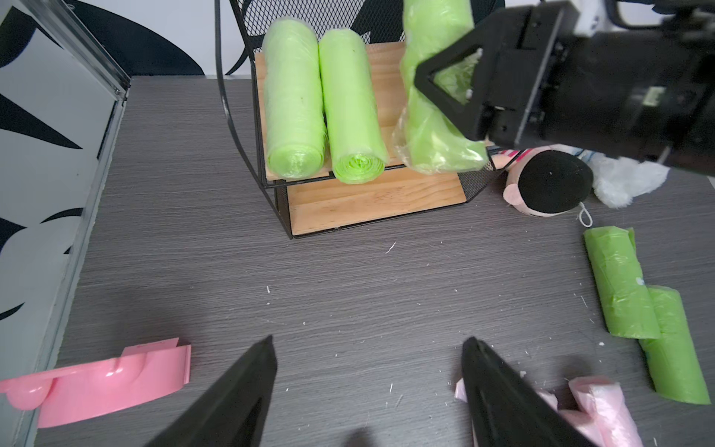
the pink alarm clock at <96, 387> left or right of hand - left
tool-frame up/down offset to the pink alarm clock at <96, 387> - 12.5 centimetres down
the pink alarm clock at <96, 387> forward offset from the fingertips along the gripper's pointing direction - 6.3 centimetres
